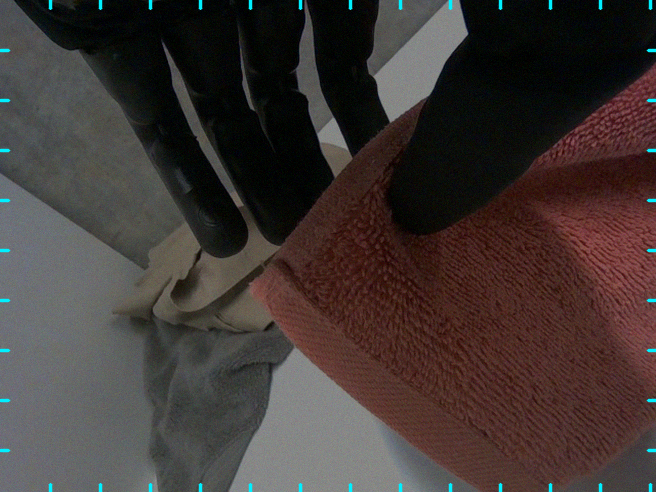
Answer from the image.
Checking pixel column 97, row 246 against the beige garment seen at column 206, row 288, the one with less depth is the beige garment seen at column 206, row 288.
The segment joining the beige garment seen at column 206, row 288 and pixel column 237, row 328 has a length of 5.0 cm.
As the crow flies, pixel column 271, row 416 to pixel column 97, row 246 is 51.7 cm.
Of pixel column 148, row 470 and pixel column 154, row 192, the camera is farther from pixel column 154, row 192.
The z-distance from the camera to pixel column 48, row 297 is 51.6 cm.
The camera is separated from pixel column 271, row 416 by 33.9 cm.
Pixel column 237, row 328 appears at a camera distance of 40.1 cm.
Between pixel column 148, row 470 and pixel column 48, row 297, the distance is 26.1 cm.
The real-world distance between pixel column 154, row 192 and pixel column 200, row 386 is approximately 44.8 cm.
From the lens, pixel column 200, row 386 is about 39.1 cm away.
